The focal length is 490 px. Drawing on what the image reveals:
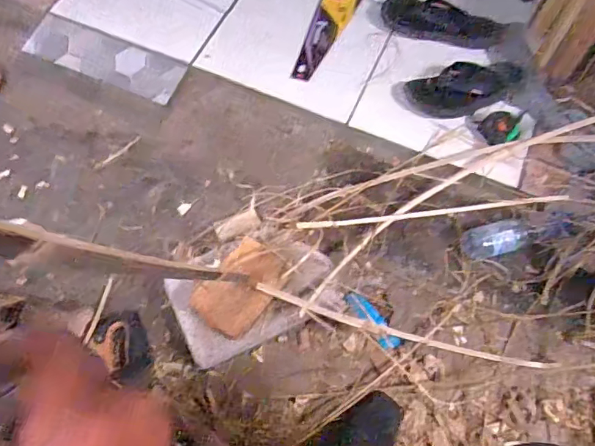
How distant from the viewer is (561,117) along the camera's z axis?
1.167 m

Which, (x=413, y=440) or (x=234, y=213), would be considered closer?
(x=413, y=440)

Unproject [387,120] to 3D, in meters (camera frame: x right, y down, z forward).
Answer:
(0.211, -0.240, 1.152)

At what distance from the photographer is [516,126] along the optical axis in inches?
43.94

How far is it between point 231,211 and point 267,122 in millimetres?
246

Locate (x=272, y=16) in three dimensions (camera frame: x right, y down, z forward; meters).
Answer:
(-0.064, -0.531, 1.265)

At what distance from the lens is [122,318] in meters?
0.973

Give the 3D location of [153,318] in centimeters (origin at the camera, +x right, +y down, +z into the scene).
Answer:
(-28.5, 18.9, 97.1)

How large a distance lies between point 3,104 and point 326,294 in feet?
2.918

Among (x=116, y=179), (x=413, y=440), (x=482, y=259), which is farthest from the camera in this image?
(x=116, y=179)

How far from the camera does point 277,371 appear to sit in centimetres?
94.8

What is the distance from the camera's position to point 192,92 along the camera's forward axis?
47.08 inches

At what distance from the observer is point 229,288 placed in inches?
35.36

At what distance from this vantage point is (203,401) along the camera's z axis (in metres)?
0.921

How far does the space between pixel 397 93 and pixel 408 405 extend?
2.294ft

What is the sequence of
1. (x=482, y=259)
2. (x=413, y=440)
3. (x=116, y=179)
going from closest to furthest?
(x=413, y=440)
(x=482, y=259)
(x=116, y=179)

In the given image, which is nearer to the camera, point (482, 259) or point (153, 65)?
point (482, 259)

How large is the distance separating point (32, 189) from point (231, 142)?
45.6cm

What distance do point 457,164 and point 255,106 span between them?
1.613ft

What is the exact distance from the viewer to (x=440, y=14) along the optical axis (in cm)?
124.6

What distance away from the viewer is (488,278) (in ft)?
3.310

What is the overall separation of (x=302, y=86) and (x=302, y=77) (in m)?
0.026

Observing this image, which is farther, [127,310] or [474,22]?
[474,22]
